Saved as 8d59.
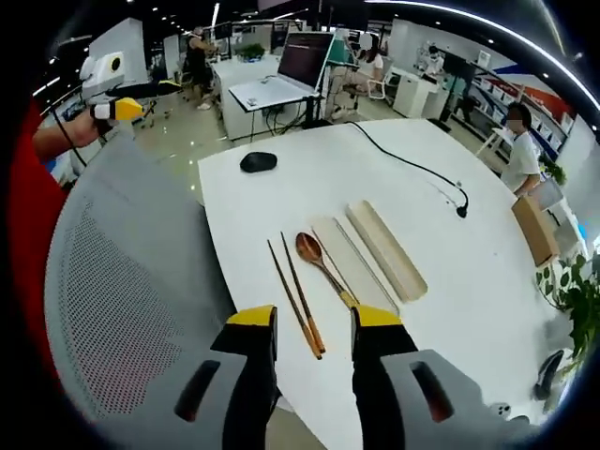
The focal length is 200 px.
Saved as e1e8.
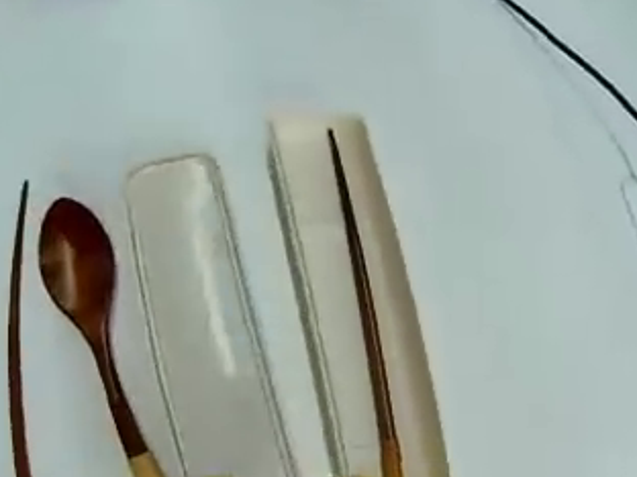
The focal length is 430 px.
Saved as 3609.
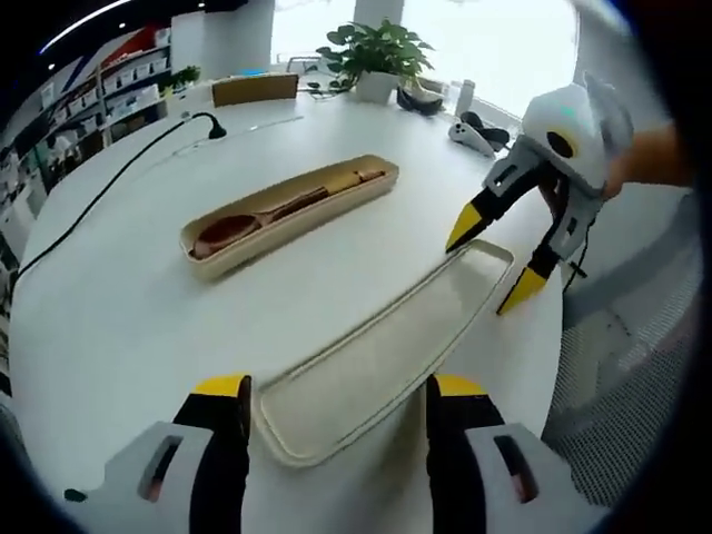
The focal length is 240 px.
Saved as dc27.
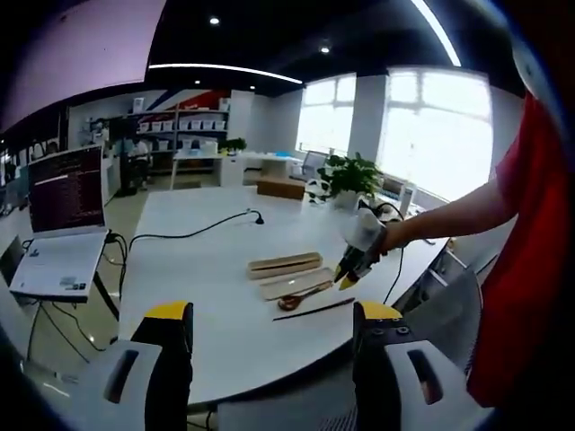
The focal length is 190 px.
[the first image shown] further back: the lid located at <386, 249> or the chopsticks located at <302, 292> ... The lid.
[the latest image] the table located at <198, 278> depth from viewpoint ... 0.466 m.
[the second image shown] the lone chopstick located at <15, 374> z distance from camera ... 0.171 m.
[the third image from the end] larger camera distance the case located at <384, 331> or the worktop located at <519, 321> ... The worktop.
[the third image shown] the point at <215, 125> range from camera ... 0.331 m.
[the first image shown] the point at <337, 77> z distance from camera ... 1.844 m.
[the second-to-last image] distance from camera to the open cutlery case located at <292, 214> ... 0.178 m.
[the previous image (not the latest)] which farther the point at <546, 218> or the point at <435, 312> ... The point at <546, 218>.
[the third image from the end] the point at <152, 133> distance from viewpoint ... 0.236 m.
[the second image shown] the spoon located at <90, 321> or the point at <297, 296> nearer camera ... The spoon located at <90, 321>.
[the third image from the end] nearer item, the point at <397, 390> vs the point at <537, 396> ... The point at <397, 390>.
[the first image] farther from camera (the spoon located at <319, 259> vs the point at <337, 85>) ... The point at <337, 85>.
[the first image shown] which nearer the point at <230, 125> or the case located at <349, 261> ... The case located at <349, 261>.
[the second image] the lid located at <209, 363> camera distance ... 0.198 m.
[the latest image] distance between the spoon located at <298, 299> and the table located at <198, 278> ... 0.274 m.
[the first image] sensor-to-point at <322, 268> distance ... 0.347 m.
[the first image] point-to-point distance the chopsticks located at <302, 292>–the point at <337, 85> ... 2.364 m.
